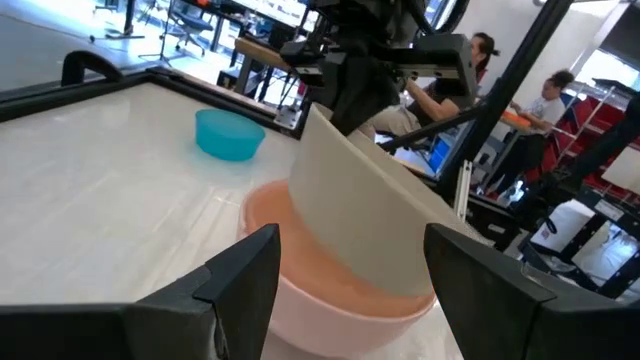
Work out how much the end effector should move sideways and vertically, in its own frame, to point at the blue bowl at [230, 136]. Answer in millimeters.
Shift 160 mm to the left and 51 mm down.

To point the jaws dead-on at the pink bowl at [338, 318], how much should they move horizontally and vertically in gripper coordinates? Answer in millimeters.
To center the pink bowl at [338, 318] on the tool axis, the gripper moves 1 mm to the left and 98 mm down.

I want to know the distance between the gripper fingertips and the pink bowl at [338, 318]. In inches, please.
The pink bowl at [338, 318] is 4.8 in away.

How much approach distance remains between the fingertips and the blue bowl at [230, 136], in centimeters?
About 41.3 cm along the axis.

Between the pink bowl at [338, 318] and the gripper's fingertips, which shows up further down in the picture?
The pink bowl at [338, 318] is further down in the picture.

